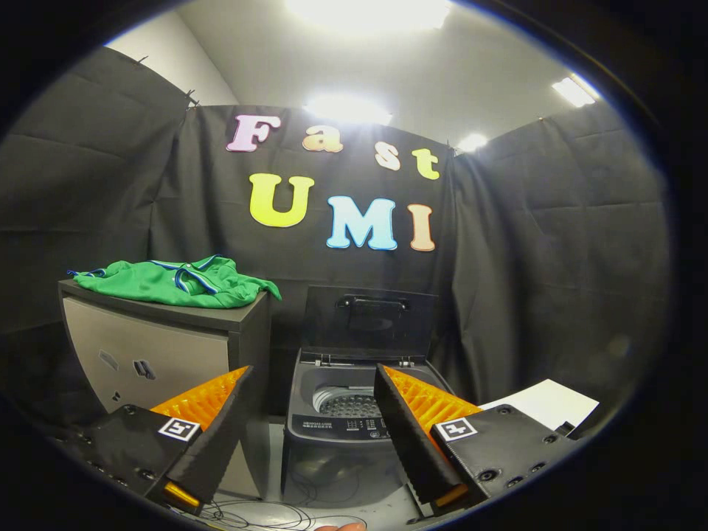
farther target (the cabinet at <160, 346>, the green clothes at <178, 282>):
the green clothes
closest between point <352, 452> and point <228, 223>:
point <352, 452>
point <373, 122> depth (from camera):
133.0 cm
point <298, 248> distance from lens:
113.3 cm
